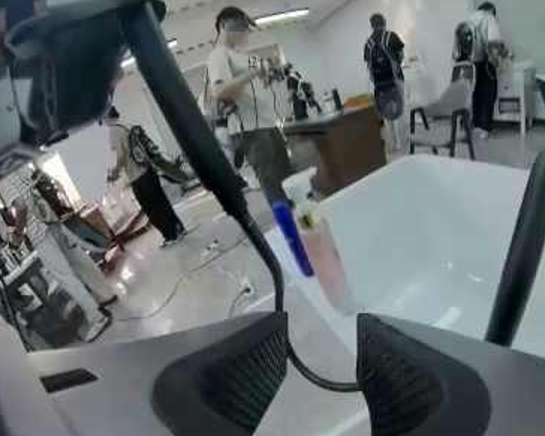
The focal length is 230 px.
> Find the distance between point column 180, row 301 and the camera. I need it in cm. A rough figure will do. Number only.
167
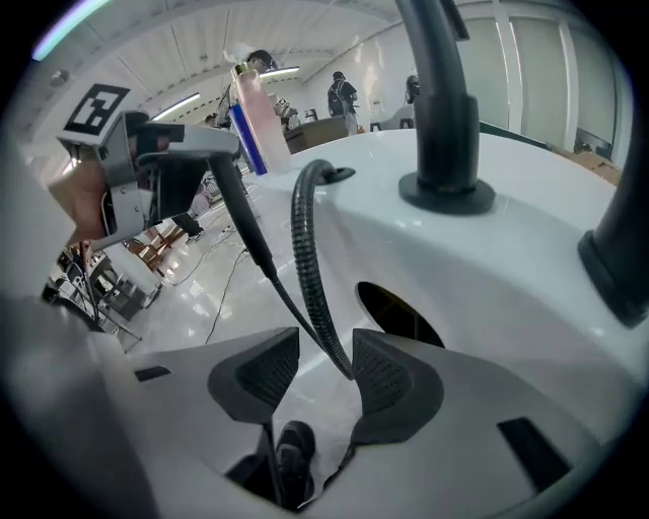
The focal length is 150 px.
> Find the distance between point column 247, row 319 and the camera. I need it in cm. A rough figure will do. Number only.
75
